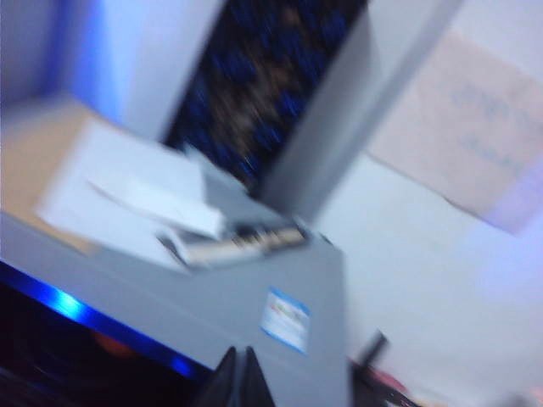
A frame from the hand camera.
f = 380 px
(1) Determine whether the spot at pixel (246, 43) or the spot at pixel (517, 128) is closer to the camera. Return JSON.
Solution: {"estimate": "spot at pixel (517, 128)"}
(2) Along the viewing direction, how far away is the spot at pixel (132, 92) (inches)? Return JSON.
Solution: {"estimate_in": 33.3}
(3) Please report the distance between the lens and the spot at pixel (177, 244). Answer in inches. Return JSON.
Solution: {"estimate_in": 15.3}
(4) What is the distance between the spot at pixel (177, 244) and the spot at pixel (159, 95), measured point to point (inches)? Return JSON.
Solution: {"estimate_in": 21.5}
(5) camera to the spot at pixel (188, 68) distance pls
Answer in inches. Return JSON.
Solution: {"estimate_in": 31.5}
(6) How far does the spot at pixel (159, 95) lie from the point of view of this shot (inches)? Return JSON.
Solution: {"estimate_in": 33.0}
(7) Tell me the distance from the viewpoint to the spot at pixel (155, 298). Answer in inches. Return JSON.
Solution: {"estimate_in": 13.2}
